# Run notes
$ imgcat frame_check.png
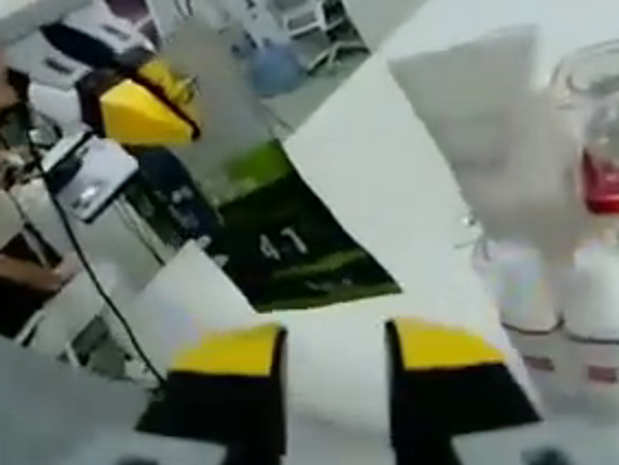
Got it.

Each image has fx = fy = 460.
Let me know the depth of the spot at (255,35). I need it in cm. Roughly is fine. It's about 371 cm away.
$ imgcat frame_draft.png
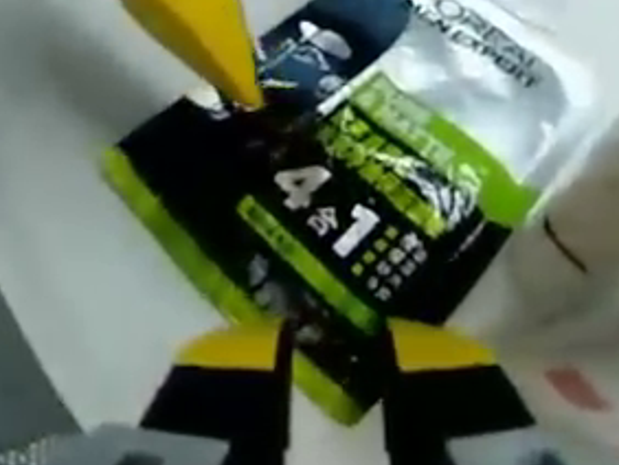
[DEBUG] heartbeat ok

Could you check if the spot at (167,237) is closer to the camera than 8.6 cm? No.
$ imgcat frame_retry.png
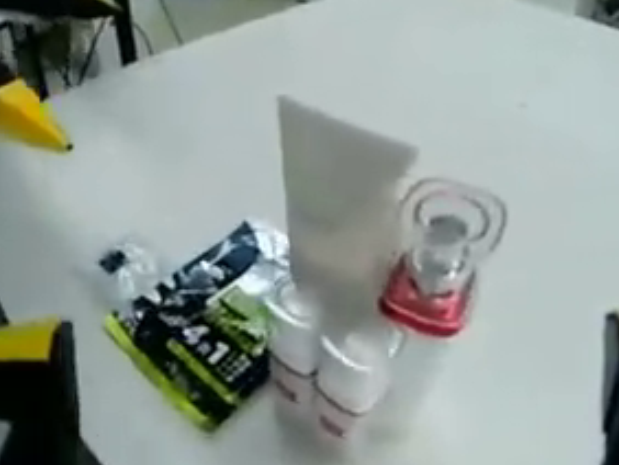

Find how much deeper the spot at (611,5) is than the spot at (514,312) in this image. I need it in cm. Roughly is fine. Something like 203 cm.
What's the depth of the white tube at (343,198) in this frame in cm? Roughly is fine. 18 cm or so.
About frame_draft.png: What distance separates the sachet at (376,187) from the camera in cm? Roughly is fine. About 14 cm.
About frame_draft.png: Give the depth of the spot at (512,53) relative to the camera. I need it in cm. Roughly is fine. Roughly 16 cm.
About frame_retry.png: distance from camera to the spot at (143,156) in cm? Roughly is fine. About 46 cm.
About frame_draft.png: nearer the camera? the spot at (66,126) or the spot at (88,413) The spot at (88,413), I think.
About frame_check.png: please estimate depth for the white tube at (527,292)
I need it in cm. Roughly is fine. It's about 16 cm away.
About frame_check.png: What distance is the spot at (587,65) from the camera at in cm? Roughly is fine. 13 cm from the camera.
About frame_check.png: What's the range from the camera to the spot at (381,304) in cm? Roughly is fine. I'd estimate 35 cm.
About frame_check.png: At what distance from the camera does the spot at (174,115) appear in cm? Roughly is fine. 21 cm from the camera.
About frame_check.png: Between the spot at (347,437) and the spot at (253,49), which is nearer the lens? The spot at (347,437) is closer to the camera.
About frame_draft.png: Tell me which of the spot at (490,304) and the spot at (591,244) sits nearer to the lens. The spot at (591,244) is closest.
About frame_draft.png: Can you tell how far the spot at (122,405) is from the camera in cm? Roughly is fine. The spot at (122,405) sits about 13 cm away.
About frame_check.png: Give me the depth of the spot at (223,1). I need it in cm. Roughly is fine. 377 cm, roughly.
